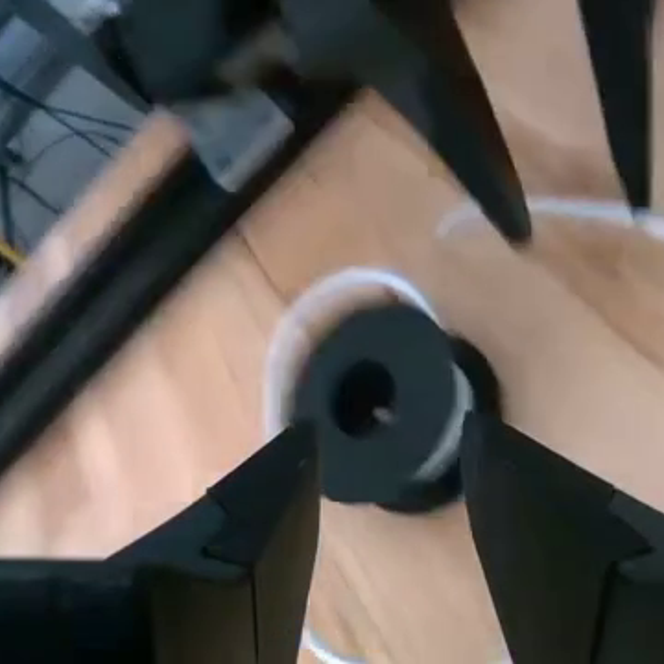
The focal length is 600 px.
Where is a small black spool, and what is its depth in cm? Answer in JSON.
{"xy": [373, 388], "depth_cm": 20.3}
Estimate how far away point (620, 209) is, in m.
0.205
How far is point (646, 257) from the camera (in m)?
0.193
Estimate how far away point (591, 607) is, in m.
0.063
